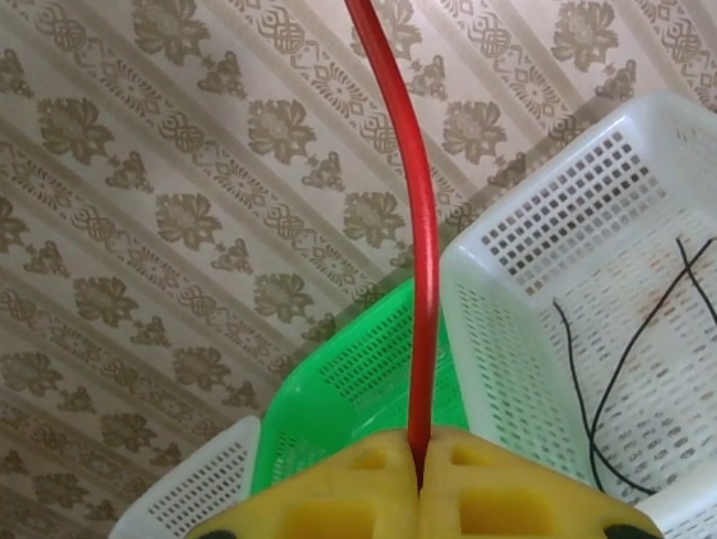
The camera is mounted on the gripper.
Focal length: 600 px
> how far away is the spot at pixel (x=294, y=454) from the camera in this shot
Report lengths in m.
0.632
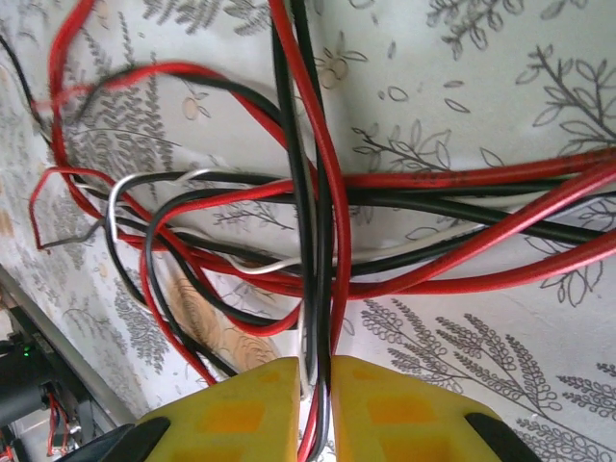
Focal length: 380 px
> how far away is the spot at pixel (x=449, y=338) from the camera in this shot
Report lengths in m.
0.091
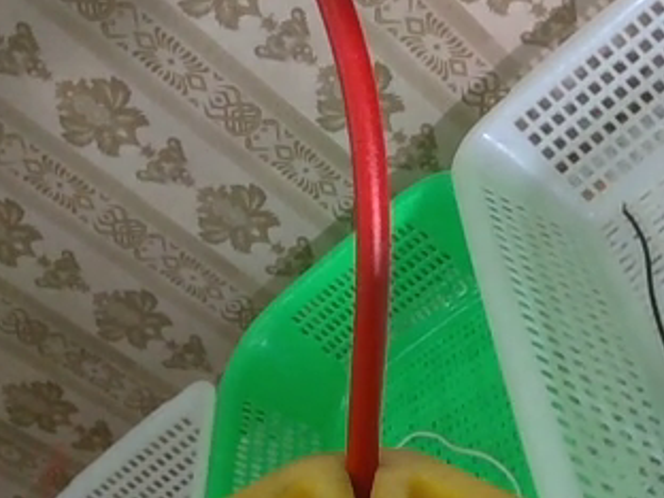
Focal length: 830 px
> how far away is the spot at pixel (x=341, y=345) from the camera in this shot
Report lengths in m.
0.678
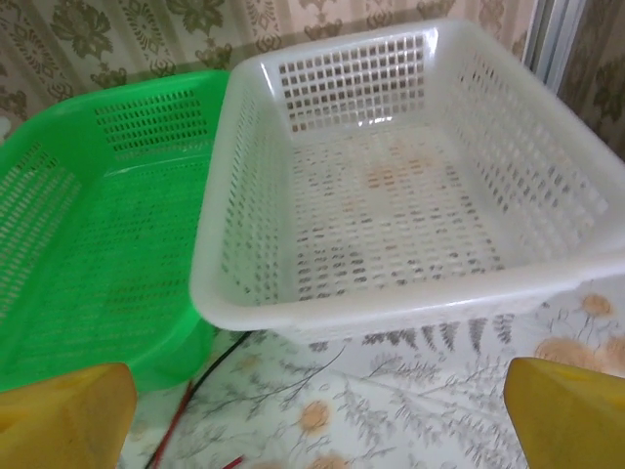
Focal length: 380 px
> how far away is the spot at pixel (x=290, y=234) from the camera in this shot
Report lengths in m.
0.368
